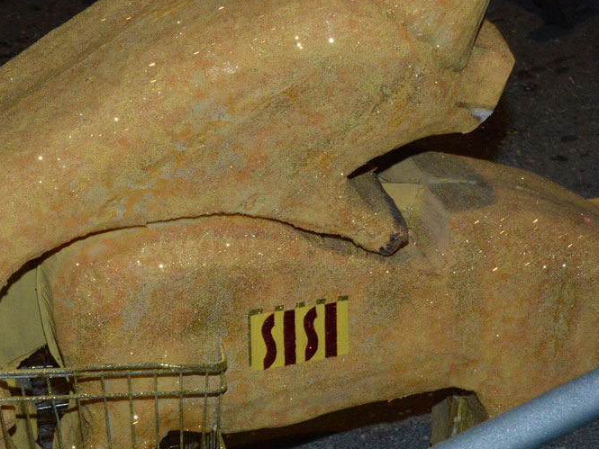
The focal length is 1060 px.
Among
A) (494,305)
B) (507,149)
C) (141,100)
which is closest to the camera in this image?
(141,100)

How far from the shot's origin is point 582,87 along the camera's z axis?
432 cm

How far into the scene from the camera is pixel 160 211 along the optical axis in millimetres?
1824

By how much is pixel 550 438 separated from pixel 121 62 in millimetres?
982

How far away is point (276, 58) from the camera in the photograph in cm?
174

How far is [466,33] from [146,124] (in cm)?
57

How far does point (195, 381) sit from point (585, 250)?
824 millimetres

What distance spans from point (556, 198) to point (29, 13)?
356 centimetres

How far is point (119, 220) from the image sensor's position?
1814mm

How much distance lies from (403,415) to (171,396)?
1113 mm

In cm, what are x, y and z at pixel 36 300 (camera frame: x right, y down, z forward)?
(-53, 15, 211)

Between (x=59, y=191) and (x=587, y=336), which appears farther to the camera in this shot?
(x=587, y=336)

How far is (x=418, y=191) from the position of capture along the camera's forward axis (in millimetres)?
2132

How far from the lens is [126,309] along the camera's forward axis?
6.06 feet

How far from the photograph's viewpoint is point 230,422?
203cm

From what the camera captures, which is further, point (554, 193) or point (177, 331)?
point (554, 193)

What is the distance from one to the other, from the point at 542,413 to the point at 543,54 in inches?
141

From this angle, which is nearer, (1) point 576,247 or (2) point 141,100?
(2) point 141,100

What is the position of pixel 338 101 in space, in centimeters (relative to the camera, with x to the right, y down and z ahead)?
(6, -21, 179)

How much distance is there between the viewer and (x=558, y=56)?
4540mm

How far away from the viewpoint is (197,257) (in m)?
1.86

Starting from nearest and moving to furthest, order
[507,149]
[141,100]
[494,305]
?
[141,100], [494,305], [507,149]

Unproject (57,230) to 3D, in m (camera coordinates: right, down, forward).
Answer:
(-0.41, 0.01, 1.77)
